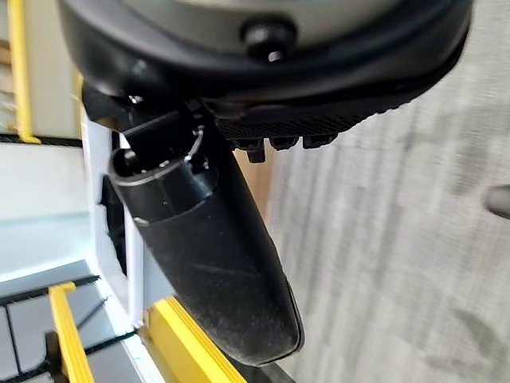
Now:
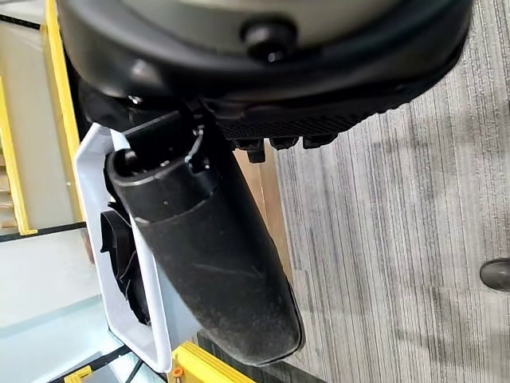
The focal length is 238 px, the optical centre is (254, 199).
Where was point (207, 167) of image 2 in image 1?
on the gripper
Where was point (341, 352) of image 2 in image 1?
hidden
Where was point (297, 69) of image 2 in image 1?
on the gripper
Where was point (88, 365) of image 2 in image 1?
[72, 282]
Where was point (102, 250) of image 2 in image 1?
[100, 205]
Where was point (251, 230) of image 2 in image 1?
on the gripper
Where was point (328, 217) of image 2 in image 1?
[302, 230]
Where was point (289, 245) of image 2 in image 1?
hidden
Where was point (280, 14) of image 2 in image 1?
on the gripper
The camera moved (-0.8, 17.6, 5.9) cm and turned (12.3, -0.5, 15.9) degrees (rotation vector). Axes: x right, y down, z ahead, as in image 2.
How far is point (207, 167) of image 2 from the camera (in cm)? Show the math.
In image 1: it moves with the camera, so can't triangulate
Depth ≈ 6.6 cm
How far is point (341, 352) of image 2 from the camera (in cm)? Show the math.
In image 1: hidden, so can't triangulate
Depth ≈ 78.3 cm
